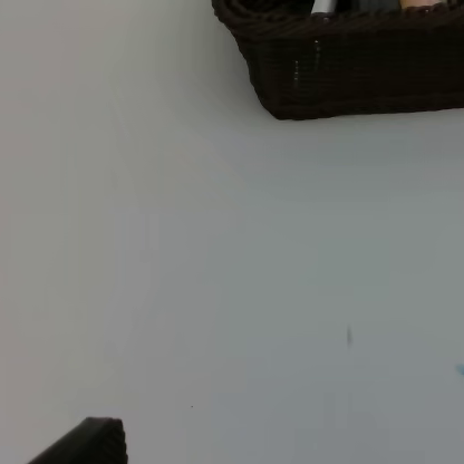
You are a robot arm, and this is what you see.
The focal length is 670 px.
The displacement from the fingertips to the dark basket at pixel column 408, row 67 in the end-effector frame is 6.1cm right, 1.9cm up and 41.1cm forward.
